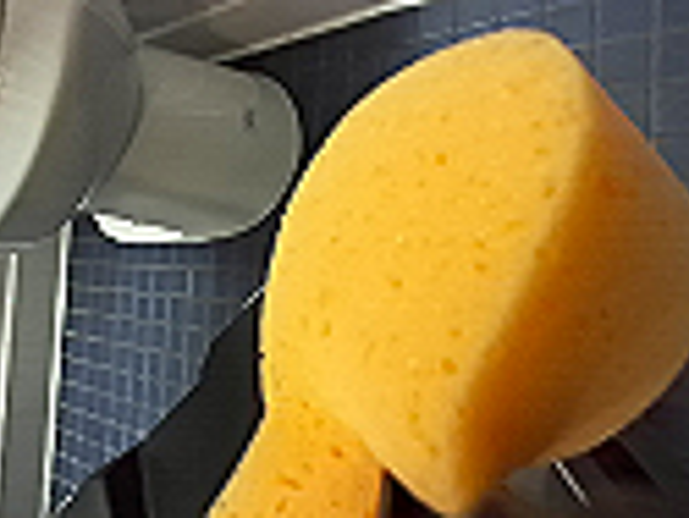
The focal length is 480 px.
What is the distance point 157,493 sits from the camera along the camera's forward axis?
1.615 feet

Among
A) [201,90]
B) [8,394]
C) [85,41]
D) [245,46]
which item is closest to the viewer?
[85,41]

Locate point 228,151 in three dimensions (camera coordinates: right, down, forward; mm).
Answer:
(-154, -144, 645)

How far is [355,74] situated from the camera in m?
0.684

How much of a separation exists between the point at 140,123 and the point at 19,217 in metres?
0.177

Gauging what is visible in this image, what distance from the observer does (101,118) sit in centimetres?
45.7

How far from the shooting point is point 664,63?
478 millimetres

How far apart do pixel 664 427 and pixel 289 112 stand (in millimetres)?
597

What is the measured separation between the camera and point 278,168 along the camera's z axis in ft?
2.322

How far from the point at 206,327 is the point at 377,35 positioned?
0.535 metres

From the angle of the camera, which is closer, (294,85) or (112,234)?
(294,85)

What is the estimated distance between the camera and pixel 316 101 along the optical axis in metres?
0.717

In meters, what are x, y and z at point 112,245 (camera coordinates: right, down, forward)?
(-0.472, -0.028, 0.983)

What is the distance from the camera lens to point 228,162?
2.137 feet

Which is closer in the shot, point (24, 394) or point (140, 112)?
point (140, 112)

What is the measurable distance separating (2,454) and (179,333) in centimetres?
52.2

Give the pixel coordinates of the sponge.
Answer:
(487,261)

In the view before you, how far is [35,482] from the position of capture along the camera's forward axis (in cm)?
104.9

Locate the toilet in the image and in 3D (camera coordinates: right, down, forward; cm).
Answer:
[30,135], at (-25.1, -9.9, 38.4)
